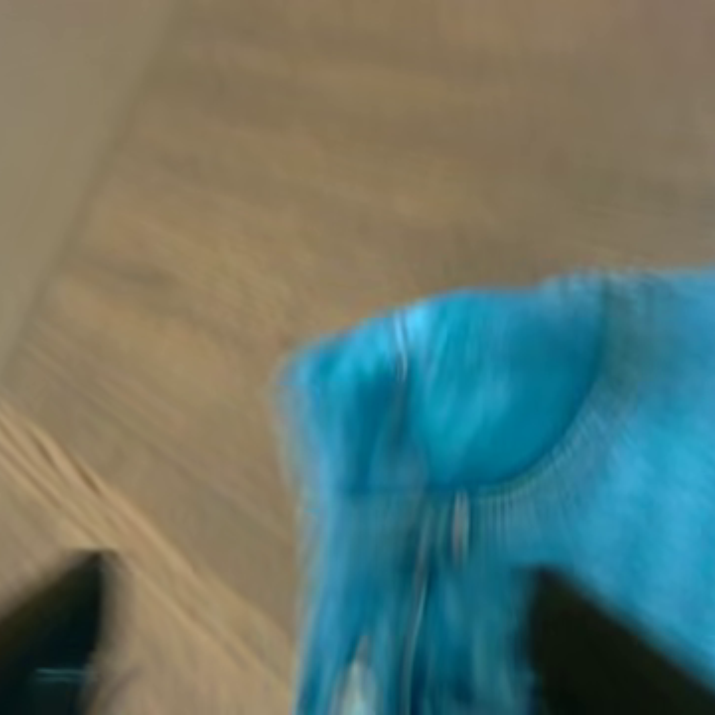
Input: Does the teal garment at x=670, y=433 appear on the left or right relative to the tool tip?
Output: Confirmed: right.
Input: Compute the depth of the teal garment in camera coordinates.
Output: Depth: 8.8 inches.
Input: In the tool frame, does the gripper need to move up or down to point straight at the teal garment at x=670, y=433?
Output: Move the gripper down.
